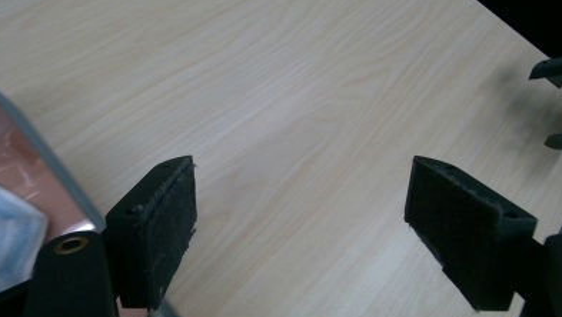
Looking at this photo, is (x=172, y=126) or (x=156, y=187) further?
(x=172, y=126)

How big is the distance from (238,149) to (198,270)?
10.5cm

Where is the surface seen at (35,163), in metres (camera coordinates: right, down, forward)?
(-0.186, 0.004, 0.229)

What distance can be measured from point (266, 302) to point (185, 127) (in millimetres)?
159

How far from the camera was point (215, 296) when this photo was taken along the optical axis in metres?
0.23

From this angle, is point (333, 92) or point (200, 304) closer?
point (200, 304)

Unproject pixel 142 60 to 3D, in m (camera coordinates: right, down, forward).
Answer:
(-0.132, -0.093, 0.289)

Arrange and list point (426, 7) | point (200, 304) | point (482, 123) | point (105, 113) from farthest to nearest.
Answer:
point (426, 7) > point (482, 123) > point (105, 113) > point (200, 304)

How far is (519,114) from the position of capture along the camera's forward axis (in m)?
0.37

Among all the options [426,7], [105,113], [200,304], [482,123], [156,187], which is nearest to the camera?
[156,187]

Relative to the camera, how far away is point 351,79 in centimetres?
33.7

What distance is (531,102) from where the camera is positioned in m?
0.39

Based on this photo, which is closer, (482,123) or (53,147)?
(53,147)

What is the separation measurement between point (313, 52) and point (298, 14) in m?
0.06

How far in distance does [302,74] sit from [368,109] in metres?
0.08

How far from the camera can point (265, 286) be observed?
0.24m

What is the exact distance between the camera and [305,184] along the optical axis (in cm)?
27.6

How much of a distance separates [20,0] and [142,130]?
0.581 feet

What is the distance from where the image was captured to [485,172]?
327 mm

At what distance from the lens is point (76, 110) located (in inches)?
10.14

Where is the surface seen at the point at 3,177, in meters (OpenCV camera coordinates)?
(-0.204, 0.014, 0.222)

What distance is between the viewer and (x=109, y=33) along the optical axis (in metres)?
0.29

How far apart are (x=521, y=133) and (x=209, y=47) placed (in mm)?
362
